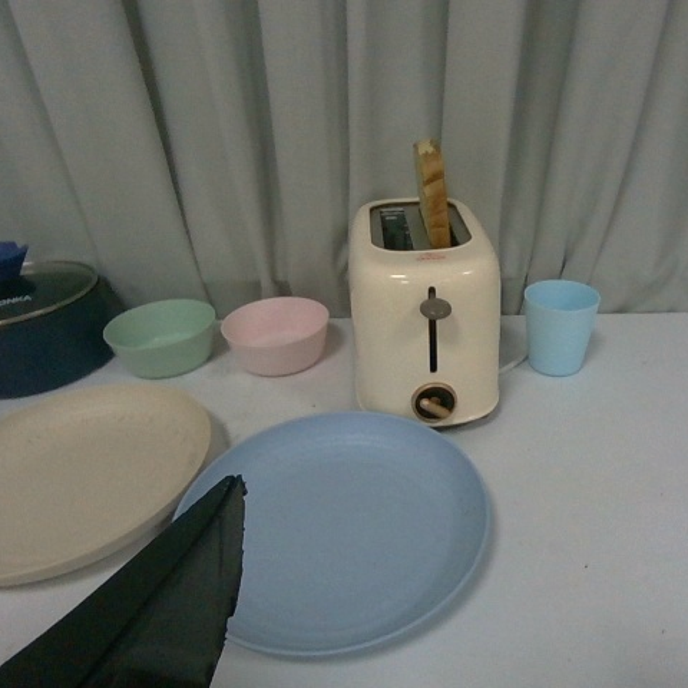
(1) What is the forward (approach-axis) distance from the jaw tips to the blue plate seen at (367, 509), in mm? Just the number.
Solution: 243
(2) What's the approach distance from the fingertips to the toaster, in mm? Just the number.
Solution: 328
(3) Where is the blue plate left-right relative to the gripper fingers, and how far, in mm? Just the number. Count right as positive.
Solution: -40
(4) In the tool frame, what's the up-or-down component of the offset to the blue plate from the tool axis, in mm? Just the number. Use signs: + is up.
Solution: -255
